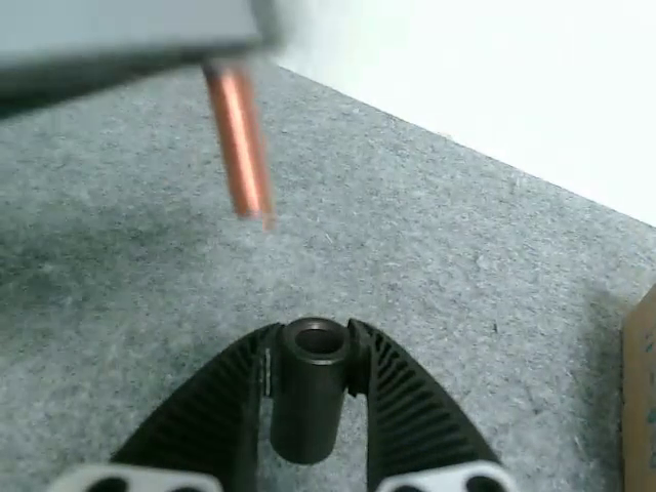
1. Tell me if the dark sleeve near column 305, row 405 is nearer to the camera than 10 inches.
yes
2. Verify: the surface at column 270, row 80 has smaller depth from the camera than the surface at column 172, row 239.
no
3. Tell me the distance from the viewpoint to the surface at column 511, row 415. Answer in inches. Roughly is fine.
roughly 9 inches
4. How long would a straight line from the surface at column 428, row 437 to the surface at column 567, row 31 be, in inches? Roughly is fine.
roughly 15 inches
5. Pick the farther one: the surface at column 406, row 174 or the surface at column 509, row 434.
the surface at column 406, row 174
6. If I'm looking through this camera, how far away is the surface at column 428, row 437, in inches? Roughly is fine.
roughly 3 inches
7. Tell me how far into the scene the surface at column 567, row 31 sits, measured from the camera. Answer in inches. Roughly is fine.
roughly 15 inches
